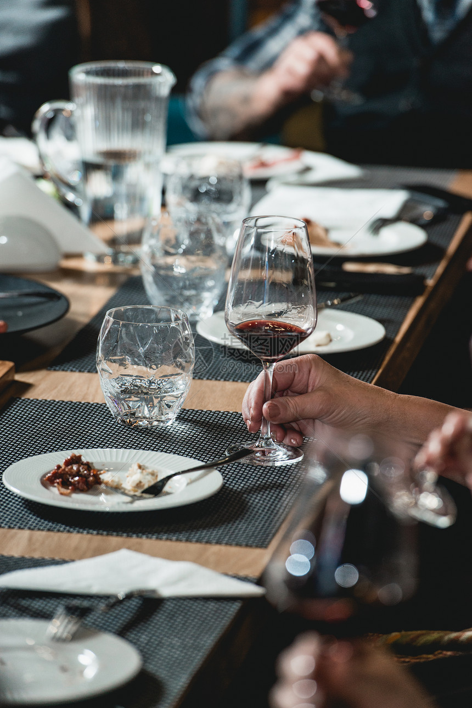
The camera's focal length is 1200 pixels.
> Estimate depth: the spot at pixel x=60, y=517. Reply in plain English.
From the lens, the spot at pixel x=60, y=517 is about 89.6 centimeters away.
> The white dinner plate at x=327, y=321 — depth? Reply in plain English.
By my estimate, the white dinner plate at x=327, y=321 is 121.5 centimeters from the camera.
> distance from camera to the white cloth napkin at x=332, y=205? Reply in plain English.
From the lens, the white cloth napkin at x=332, y=205 is about 162.0 centimeters away.
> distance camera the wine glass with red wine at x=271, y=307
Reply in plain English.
Looking through the camera, the wine glass with red wine at x=271, y=307 is about 100.0 centimeters away.
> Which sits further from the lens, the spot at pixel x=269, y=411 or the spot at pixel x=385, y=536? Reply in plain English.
In this photo, of the spot at pixel x=385, y=536 and the spot at pixel x=269, y=411, the more distant one is the spot at pixel x=269, y=411.
